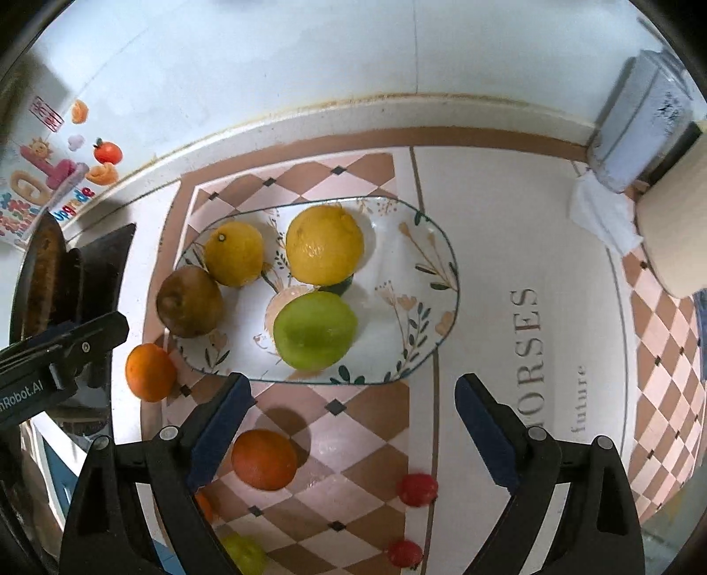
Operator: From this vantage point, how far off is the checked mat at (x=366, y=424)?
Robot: approximately 211 mm
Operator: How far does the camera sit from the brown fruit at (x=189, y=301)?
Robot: approximately 197 mm
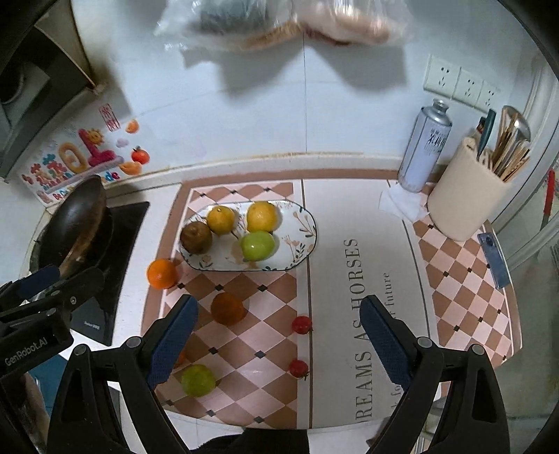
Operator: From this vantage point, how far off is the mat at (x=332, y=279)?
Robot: approximately 383 mm
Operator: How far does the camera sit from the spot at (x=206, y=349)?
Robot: approximately 332 mm
